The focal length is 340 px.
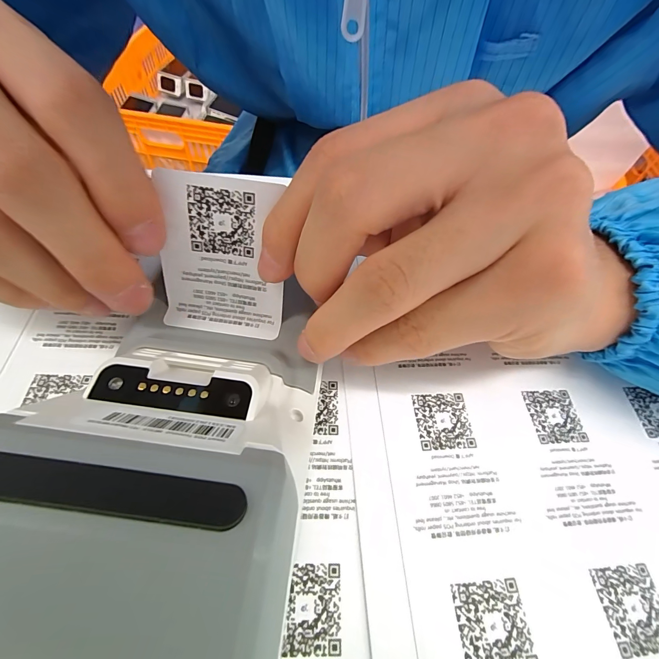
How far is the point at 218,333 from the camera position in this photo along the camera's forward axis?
12.7 centimetres

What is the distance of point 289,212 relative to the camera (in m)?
0.101

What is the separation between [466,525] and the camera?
0.116 meters

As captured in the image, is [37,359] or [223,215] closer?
[223,215]

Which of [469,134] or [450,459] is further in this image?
[450,459]

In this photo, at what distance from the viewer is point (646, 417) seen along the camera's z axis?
0.145 m

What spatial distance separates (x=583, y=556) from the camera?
115 mm

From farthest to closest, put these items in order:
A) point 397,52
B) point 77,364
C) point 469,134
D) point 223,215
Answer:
point 397,52 → point 77,364 → point 223,215 → point 469,134

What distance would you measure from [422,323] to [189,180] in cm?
8.7

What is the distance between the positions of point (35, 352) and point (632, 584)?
234mm

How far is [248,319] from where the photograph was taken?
132mm

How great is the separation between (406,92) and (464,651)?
0.246m

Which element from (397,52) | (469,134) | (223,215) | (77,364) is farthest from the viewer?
(397,52)

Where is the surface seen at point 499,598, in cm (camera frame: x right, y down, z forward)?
(5.3, 8.4, 10.6)

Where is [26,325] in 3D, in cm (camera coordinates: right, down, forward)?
(-12.8, -0.2, 14.3)

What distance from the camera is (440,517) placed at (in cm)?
11.7

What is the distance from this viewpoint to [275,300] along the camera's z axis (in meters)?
0.128

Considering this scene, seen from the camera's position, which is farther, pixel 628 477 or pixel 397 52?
pixel 397 52

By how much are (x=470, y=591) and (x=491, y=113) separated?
13.7cm

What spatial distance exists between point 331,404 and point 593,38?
0.215 metres

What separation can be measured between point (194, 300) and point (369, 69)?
0.158 meters

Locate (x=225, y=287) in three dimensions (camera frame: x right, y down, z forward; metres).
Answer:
(-0.039, -0.016, 0.128)

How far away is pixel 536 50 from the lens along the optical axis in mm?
174
